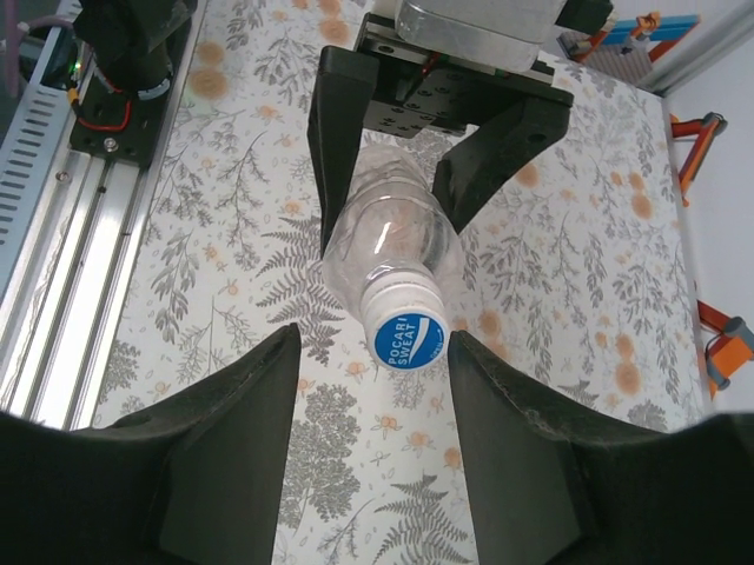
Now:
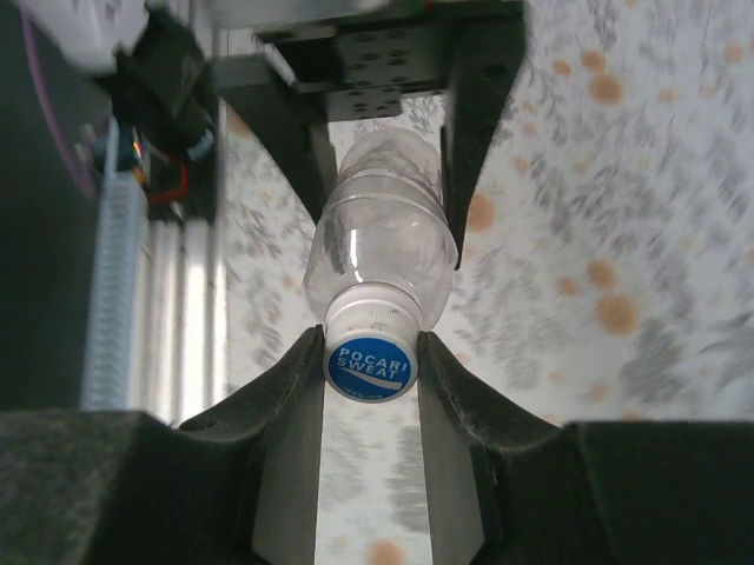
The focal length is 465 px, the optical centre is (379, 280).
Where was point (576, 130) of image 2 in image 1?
[497, 197]
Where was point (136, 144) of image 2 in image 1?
[80, 62]
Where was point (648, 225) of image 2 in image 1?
[533, 292]
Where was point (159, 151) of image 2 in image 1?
[106, 80]
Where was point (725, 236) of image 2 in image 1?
[585, 316]
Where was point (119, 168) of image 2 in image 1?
[46, 81]
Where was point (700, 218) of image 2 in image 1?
[570, 298]
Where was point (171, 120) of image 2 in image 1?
[139, 56]
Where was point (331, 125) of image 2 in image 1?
[291, 120]
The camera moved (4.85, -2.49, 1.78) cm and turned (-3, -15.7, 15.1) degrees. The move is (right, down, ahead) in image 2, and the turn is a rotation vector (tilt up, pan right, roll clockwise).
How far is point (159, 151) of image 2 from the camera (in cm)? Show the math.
Same point in image 1: (106, 80)
Lens distortion: small
Corrected for the turn = (106, 80) rotated by (3, 15.7, -15.1) degrees = (213, 132)
Parallax in x = 213 - 159 = 54 px
Pixels from centre = 213 - 379 = -166 px
Depth = (focal length * move right - pixels from centre * move ahead) / parallax = (465 * 4.85 - (-166) * 1.78) / 54 = (2255.25 - (-295.48)) / 54 = 2550.73 / 54 = 47.2 cm
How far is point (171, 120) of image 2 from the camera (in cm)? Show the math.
Same point in image 1: (139, 56)
Lens distortion: small
Corrected for the turn = (139, 56) rotated by (3, 15.7, -15.1) degrees = (232, 101)
Parallax in x = 232 - 171 = 61 px
Pixels from centre = 232 - 379 = -147 px
Depth = (focal length * move right - pixels from centre * move ahead) / parallax = (465 * 4.85 - (-147) * 1.78) / 61 = (2255.25 - (-261.66)) / 61 = 2516.91 / 61 = 41.3 cm
